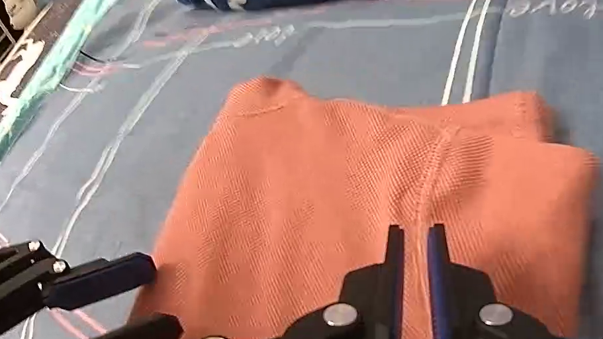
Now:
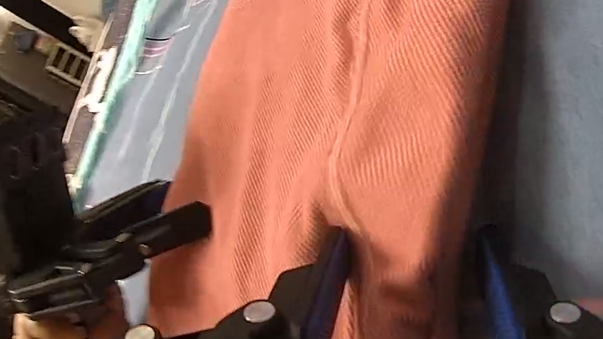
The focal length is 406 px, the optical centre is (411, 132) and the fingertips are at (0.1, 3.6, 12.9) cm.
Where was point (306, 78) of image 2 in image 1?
[345, 241]
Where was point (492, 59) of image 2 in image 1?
[579, 302]
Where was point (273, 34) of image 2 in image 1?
[300, 167]
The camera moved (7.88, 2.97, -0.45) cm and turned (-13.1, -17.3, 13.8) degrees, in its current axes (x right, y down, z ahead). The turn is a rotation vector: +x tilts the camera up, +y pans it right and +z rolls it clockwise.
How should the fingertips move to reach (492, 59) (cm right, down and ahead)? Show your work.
Same point in image 1: (579, 302)
Lens distortion: too large to triangulate
Estimated depth ≈ 12.1 cm
Right of the camera = (x − centre x) × depth ÷ focal length = (492 − 411) × 12.1 ÷ 406 = 2.4 cm
Down from the camera = (y − centre y) × depth ÷ focal length = (59 − 132) × 12.1 ÷ 406 = -2.2 cm
Offset = (right, down, depth) − fingertips = (2.4, -2.2, 12.1) − (0.1, 3.6, 12.9) = (2.3, -5.8, -0.8) cm
If I closed now, would that point be between the fingertips? no
